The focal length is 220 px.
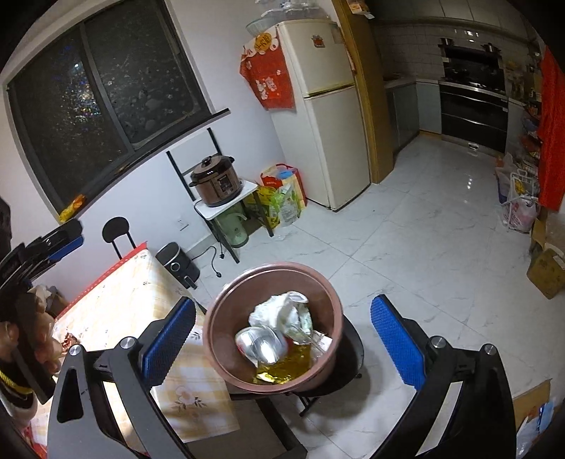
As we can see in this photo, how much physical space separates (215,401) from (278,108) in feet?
5.048

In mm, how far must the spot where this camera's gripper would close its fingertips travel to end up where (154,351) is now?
83

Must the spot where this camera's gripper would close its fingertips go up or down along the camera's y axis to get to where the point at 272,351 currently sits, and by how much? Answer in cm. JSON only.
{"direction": "down", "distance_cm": 19.4}

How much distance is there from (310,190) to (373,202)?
0.500m

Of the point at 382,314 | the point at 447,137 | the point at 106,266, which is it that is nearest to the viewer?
the point at 382,314

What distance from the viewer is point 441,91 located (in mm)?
1561

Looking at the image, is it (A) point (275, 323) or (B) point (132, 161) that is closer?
(A) point (275, 323)

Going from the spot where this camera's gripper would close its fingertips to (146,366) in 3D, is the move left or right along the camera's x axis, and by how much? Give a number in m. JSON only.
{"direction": "left", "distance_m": 0.050}

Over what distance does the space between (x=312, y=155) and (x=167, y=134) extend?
1053mm

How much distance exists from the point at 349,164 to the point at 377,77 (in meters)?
0.760

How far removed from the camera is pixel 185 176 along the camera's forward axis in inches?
55.18

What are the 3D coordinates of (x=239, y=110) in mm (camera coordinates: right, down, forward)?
(-317, -943, 1432)

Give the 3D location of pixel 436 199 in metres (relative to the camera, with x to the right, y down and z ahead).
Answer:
(1.198, -0.272, 1.351)

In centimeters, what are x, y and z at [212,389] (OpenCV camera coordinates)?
(-12.9, 28.9, 31.4)

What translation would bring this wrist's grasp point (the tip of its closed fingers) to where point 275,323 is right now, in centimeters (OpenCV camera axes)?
(-1.4, 13.4, 26.6)

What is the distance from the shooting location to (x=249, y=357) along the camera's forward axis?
408 mm

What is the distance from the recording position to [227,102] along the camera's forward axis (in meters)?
1.349

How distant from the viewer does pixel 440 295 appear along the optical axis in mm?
865

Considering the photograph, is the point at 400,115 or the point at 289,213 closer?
the point at 289,213

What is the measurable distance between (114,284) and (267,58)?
55.50 inches

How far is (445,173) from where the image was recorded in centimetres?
153.9

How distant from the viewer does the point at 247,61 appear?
115.8 cm

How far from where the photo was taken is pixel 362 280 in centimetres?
110.7

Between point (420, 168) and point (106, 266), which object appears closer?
point (106, 266)

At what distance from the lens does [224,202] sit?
1.275 m

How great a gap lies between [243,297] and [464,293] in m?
1.109

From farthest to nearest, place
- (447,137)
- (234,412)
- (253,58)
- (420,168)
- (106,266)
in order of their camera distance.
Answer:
(447,137), (420,168), (106,266), (253,58), (234,412)
